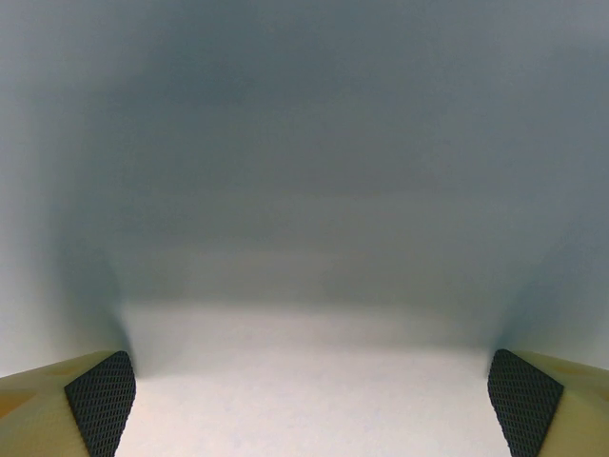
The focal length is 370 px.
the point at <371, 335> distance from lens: 3.7 inches
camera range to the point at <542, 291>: 3.5 inches
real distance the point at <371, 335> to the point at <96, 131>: 3.1 inches
